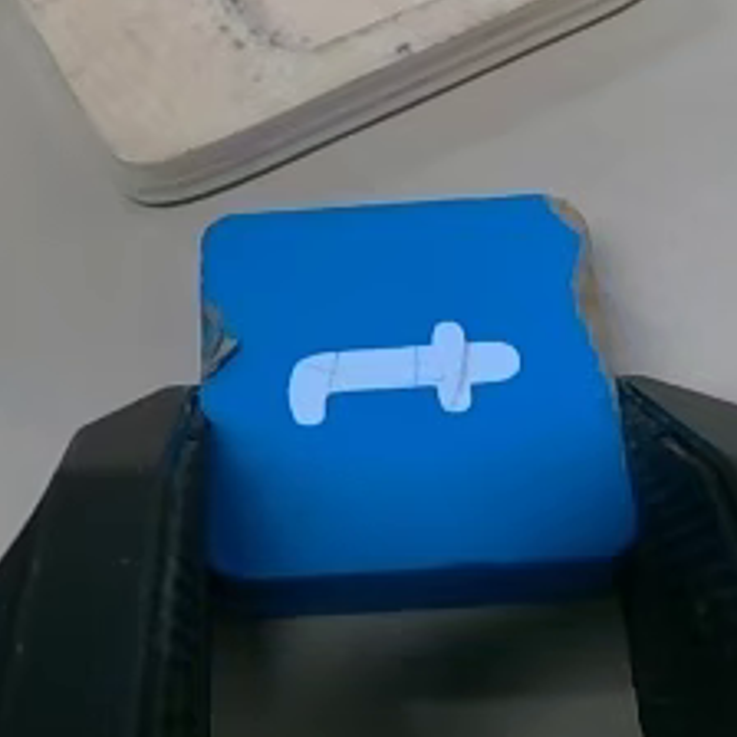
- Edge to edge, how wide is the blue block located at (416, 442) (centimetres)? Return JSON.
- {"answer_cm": 2.9}
